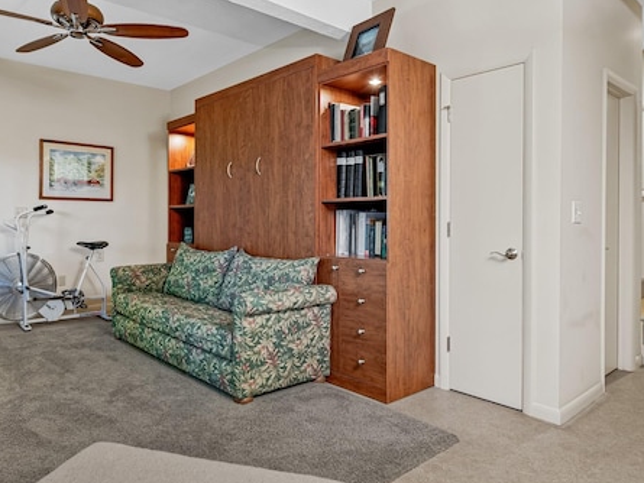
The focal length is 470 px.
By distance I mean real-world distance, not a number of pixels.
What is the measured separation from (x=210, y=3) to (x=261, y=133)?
1.06 m

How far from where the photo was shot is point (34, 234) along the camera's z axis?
4.92 metres

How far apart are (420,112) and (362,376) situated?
67.0 inches

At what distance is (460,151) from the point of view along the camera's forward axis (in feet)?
9.86

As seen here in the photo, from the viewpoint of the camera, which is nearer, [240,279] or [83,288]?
[240,279]

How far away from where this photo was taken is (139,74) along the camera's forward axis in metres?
5.30

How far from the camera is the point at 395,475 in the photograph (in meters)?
2.03

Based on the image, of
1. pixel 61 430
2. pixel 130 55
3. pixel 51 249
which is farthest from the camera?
pixel 51 249

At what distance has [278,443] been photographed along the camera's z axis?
7.41ft

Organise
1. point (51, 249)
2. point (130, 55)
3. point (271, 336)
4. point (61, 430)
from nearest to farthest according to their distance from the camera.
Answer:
point (61, 430)
point (271, 336)
point (130, 55)
point (51, 249)

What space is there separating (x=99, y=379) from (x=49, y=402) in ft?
1.35

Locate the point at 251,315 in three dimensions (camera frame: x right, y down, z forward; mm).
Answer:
(-414, 426, 2708)

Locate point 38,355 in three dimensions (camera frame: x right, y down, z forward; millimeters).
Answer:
(-2229, 889, 3573)

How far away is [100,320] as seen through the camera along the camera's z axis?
4888 millimetres

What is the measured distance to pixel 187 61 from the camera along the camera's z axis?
15.9 feet

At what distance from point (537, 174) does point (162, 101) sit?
4.81 m

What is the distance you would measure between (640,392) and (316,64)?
2.98m

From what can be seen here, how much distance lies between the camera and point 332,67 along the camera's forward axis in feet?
10.4

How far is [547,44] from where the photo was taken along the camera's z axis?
8.63 feet

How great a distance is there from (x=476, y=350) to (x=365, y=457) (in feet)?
3.75

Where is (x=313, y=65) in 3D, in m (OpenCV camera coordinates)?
(-0.07, -1.22, 3.23)

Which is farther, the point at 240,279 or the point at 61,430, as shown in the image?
the point at 240,279
